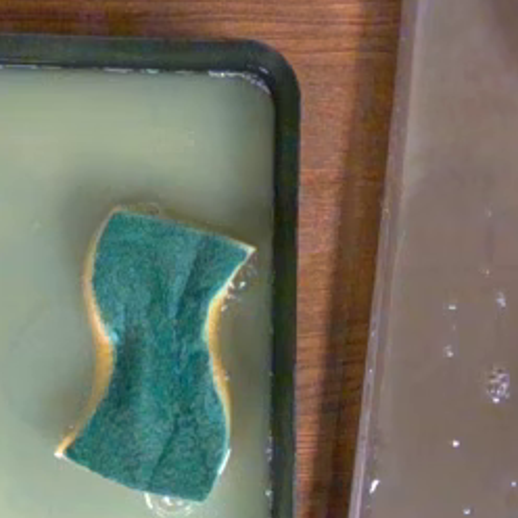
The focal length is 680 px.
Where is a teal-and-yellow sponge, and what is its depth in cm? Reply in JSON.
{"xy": [153, 354], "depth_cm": 29.9}
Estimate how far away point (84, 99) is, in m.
0.32
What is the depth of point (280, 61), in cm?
30.1
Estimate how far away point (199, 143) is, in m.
0.32
